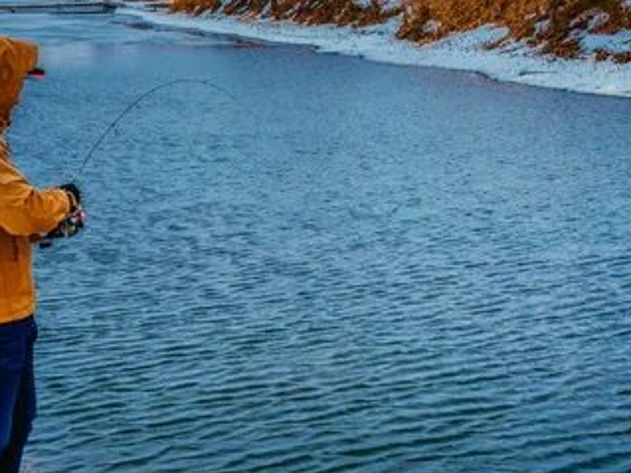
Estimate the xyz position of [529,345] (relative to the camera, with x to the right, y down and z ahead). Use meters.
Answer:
(1.71, 0.89, 7.77)

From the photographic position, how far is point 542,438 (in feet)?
20.3

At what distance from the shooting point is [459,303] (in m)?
8.74

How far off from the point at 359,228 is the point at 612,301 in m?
3.45

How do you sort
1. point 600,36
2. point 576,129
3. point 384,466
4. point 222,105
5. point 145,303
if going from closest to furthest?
point 384,466 < point 145,303 < point 576,129 < point 222,105 < point 600,36

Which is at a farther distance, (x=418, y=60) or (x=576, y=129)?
(x=418, y=60)

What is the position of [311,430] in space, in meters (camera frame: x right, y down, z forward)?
(-0.03, 1.30, 6.23)

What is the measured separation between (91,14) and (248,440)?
77.6m

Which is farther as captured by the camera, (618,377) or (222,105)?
(222,105)

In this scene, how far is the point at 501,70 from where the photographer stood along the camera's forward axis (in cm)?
2915

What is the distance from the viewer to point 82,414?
636 centimetres

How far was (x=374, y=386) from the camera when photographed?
22.7 feet

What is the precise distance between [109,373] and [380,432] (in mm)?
2189

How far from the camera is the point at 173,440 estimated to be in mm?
6011

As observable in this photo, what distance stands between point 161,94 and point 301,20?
26.8 metres

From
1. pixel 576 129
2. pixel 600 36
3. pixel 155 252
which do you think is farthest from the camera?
pixel 600 36

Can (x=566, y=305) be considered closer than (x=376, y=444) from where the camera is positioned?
No

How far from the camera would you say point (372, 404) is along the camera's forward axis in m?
6.62

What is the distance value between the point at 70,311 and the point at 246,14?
51.2 metres

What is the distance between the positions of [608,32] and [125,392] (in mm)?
26256

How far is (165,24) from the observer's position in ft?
196

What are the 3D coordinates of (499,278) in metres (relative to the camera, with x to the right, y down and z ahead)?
(1.81, 0.42, 9.54)

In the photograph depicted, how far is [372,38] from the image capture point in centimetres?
4075
